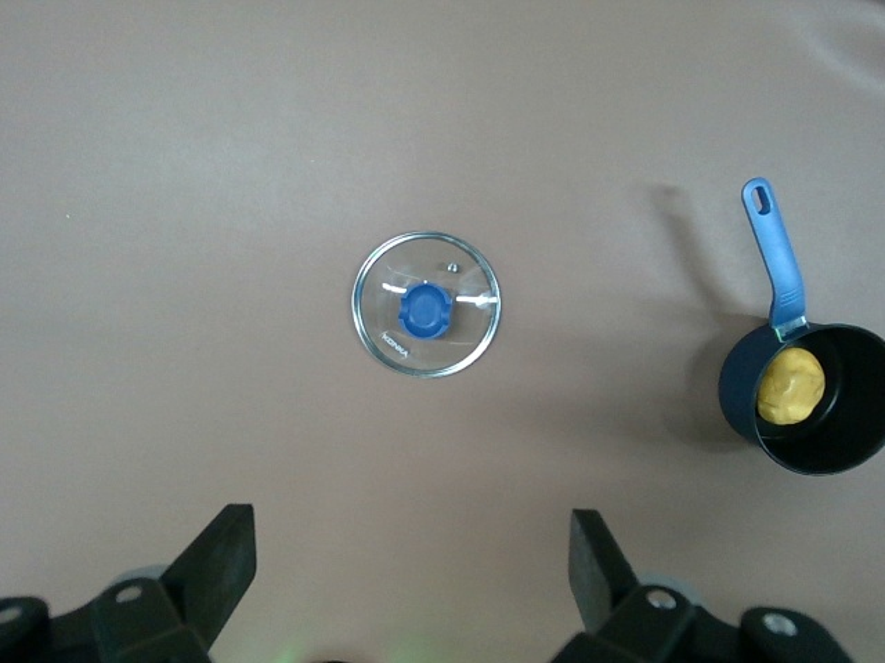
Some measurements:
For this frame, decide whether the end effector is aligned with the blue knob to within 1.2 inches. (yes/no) No
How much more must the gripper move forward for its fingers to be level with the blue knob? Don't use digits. Seventeen inches
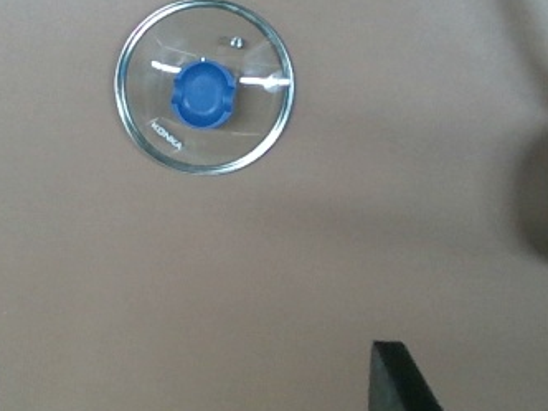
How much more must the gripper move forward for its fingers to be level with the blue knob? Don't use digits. Sixteen inches
